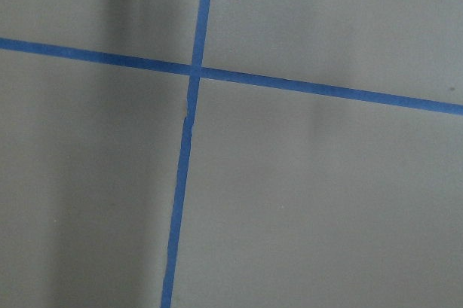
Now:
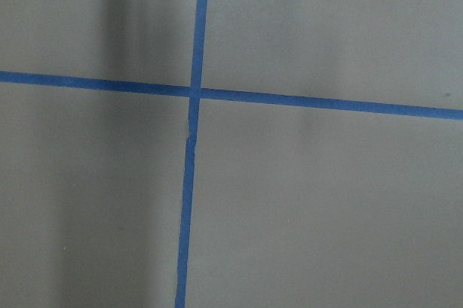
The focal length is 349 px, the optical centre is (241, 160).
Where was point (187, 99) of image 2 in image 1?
[187, 77]
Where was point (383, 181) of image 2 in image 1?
[381, 173]
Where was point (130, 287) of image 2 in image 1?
[118, 265]
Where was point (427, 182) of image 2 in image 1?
[426, 177]
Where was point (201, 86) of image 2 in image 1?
[202, 65]
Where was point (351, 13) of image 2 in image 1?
[359, 0]
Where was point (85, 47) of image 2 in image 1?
[87, 19]
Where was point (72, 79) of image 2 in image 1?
[71, 50]
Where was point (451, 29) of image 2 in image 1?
[460, 23]
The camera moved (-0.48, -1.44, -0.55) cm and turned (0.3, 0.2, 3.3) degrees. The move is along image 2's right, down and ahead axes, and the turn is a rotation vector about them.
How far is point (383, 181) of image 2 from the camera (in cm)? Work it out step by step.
Same point in image 1: (381, 173)
Lens distortion: small
With the camera's turn undone = (381, 173) rotated by (-0.3, -0.2, -3.3) degrees = (380, 167)
Disparity in y = 167 − 181 = -14 px
Pixels from centre = 167 − 160 = 7 px
Depth = (focal length × move down − pixels from centre × move ahead) / disparity = (349 × (-1.44) − 7 × (-0.55)) / (-14) = (-502.56 − (-3.85)) / (-14) = -498.71 / (-14) = 35.6 cm
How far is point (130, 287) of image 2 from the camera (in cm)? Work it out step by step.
Same point in image 1: (118, 265)
Lens distortion: small
With the camera's turn undone = (118, 265) rotated by (-0.3, -0.2, -3.3) degrees = (123, 274)
Disparity in y = 274 − 287 = -13 px
Pixels from centre = 274 − 160 = 114 px
Depth = (focal length × move down − pixels from centre × move ahead) / disparity = (349 × (-1.44) − 114 × (-0.55)) / (-13) = (-502.56 − (-62.7)) / (-13) = -439.86 / (-13) = 33.8 cm
